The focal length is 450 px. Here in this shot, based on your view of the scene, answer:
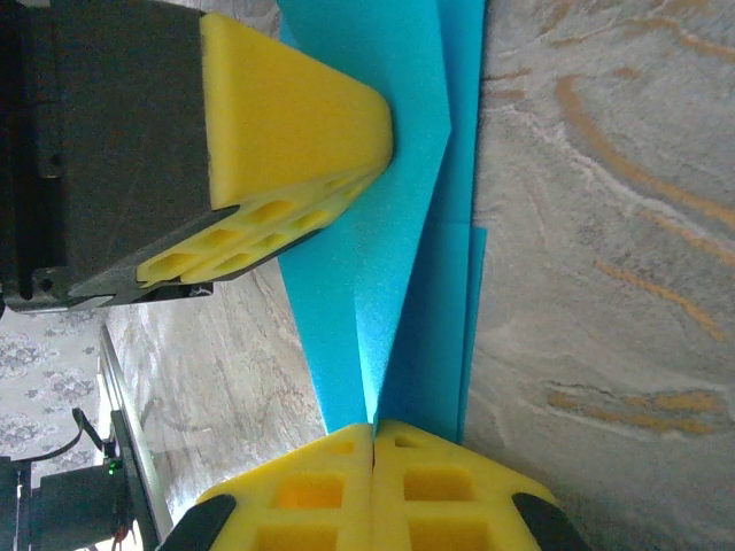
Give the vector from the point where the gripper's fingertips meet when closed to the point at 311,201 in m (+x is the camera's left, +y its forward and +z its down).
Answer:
(0.013, 0.002, -0.051)

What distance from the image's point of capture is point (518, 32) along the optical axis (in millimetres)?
77

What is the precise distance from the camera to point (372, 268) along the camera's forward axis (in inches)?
4.09

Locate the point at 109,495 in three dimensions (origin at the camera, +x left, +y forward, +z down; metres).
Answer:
(0.215, 0.367, 0.182)

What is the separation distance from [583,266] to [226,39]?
0.233 feet

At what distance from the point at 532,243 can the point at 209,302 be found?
0.584 ft

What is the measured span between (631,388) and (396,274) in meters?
0.05

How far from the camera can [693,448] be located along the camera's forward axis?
0.06 m

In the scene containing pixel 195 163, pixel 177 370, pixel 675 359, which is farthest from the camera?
pixel 177 370

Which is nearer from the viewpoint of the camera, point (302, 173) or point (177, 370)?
point (302, 173)

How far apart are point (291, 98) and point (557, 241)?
0.177 ft

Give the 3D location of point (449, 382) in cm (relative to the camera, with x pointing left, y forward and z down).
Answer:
(-1.6, 8.8, 2.1)

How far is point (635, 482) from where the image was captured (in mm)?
61

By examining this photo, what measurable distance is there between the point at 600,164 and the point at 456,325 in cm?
3.7

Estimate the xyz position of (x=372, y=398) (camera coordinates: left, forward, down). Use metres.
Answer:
(-0.001, 0.102, 0.028)

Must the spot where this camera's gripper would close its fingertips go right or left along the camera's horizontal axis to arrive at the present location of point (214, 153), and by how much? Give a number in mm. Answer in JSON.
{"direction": "left", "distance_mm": 28}

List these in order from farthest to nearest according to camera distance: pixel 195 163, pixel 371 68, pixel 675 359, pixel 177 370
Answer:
1. pixel 177 370
2. pixel 371 68
3. pixel 195 163
4. pixel 675 359

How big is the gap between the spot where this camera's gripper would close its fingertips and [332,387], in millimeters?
28

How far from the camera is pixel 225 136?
0.255ft

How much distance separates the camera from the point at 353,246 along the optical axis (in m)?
0.11

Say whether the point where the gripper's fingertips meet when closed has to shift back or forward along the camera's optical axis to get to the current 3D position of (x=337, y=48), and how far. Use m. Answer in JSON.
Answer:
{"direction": "forward", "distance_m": 0.019}

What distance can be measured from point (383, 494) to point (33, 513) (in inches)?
15.99

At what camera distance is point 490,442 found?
0.08 metres

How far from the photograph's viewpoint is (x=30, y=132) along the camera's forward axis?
9.4 cm

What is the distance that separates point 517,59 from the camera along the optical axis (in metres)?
0.08

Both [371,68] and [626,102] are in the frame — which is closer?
[626,102]

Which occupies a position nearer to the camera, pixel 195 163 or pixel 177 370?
pixel 195 163
